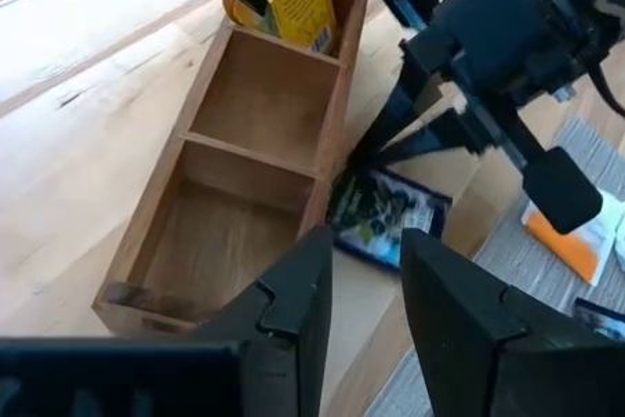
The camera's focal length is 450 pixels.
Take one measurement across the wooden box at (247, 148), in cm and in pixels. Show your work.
Physical size ≈ 7.9 cm
Endpoints: (179, 117), (328, 185)
Size in the image = √((328 − 179)² + (185 − 117)²) = 164 px
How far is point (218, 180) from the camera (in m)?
0.231
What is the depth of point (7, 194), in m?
0.219
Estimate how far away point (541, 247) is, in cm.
29.4
